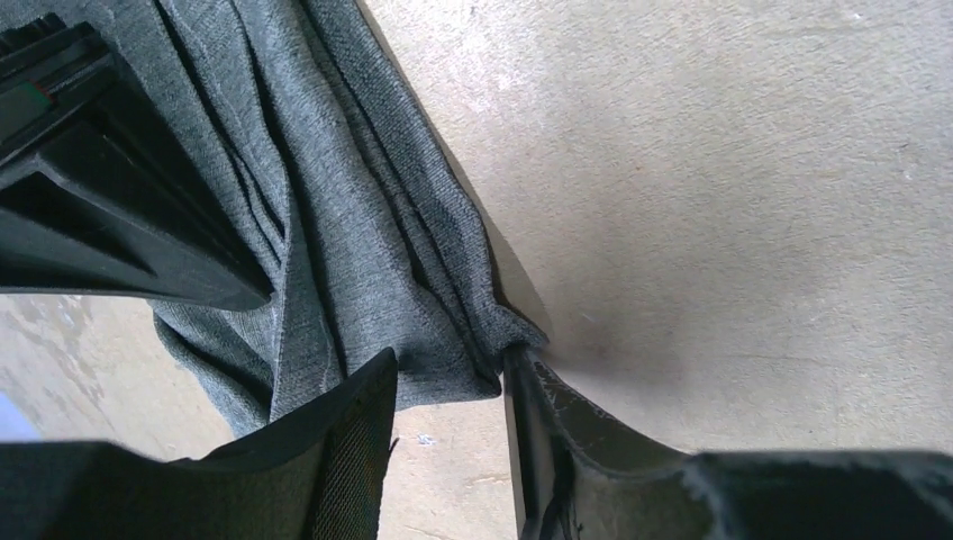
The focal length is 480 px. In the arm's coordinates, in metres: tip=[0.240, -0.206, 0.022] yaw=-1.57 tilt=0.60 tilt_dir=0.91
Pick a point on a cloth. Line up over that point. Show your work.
Cloth: pixel (272, 84)
Spot straight below the gripper: (458, 356)
Gap right in the image ≈ -0.061 m
Gap up in the image ≈ 0.075 m
Image right, in the arm's axes = (cos(yaw), sin(yaw)) = (cos(-1.57), sin(-1.57)) = (0.001, -1.000)
Image up, in the arm's axes = (-sin(yaw), cos(yaw)) = (1.000, 0.001)
Move = gap right · image right + gap up · image up = -0.061 · (0.001, -1.000) + 0.075 · (1.000, 0.001) = (0.075, 0.061) m
New position = tip + move = (0.240, -0.206) + (0.075, 0.061) = (0.315, -0.145) m
Distance to move = √(0.075² + 0.061²) = 0.097 m
Lined up before moving (within 0.02 m)? 0.097 ≥ 0.02, so no
